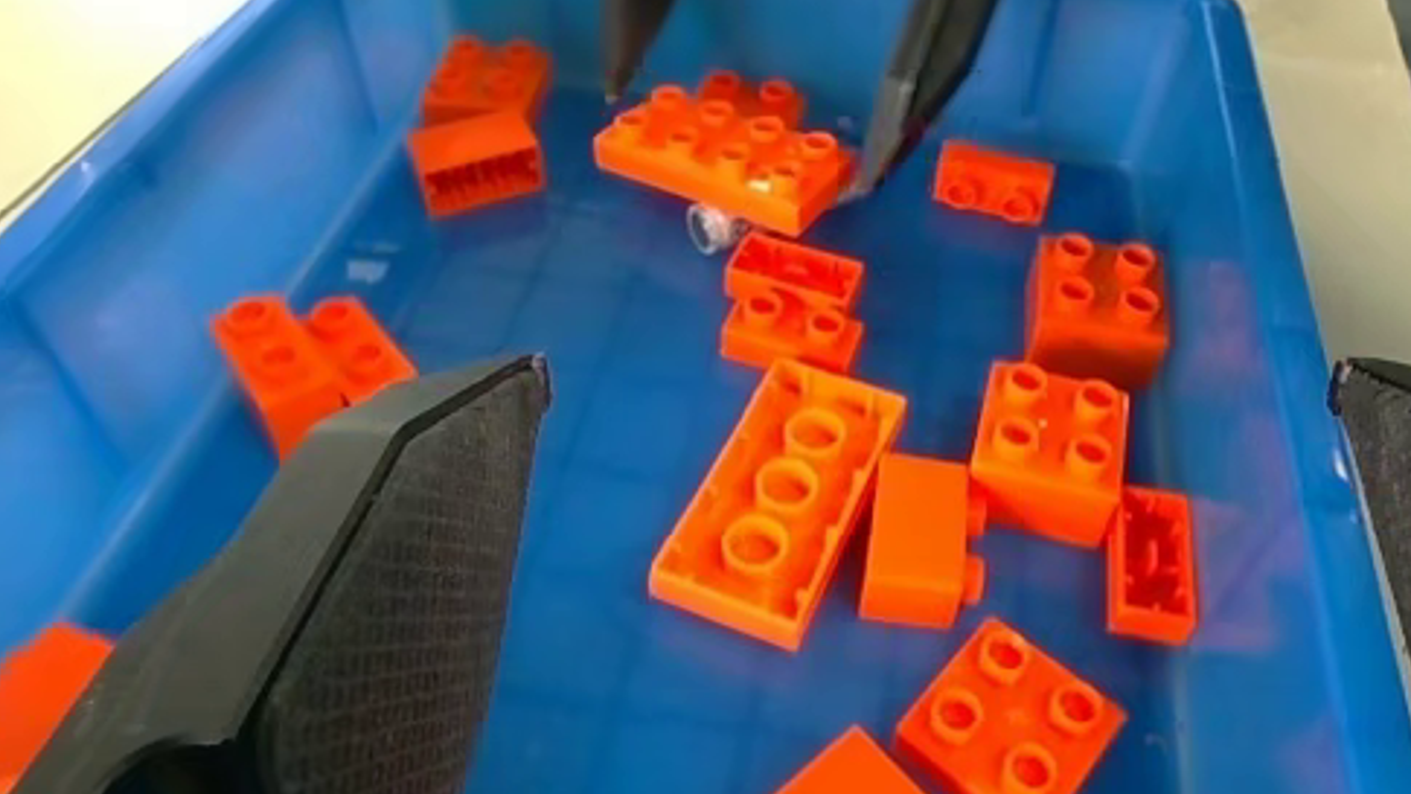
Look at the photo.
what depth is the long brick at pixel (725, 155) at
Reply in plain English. In this image, the depth of the long brick at pixel (725, 155) is roughly 0.280m.
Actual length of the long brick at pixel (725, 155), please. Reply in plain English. Measured along its longest side, the long brick at pixel (725, 155) is about 0.061m.
